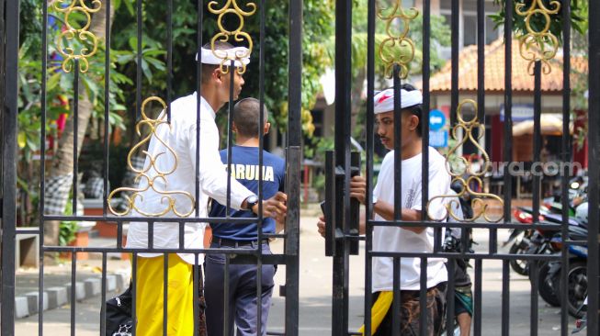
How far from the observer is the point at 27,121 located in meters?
22.0

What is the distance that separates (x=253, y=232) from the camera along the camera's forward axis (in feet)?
38.2

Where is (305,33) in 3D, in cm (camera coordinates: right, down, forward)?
(8, -203, 3195)

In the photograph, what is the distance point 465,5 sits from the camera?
2625 inches

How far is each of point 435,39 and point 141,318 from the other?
49.4m

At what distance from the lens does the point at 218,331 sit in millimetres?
11570

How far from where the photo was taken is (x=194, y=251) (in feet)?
29.6

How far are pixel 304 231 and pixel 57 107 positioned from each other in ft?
75.3

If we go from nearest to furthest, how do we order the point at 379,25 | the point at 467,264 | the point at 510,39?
1. the point at 510,39
2. the point at 467,264
3. the point at 379,25

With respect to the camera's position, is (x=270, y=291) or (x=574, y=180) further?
(x=574, y=180)

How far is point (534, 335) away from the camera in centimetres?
897

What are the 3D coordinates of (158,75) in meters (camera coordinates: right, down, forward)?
(-2.15, -1.41, 32.31)

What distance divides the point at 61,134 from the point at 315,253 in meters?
7.09

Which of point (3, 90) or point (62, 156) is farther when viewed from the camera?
point (62, 156)

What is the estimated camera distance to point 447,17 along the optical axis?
225ft

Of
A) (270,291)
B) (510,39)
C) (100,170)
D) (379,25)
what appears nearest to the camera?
(510,39)

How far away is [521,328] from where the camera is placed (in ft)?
64.5

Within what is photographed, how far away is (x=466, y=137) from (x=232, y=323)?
8.75ft

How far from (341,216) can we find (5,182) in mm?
1441

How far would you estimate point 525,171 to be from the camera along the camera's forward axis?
373 inches

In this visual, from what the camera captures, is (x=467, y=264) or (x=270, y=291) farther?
(x=467, y=264)

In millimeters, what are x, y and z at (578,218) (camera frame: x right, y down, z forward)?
(2610, 478, 19906)

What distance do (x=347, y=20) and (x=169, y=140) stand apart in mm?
1077
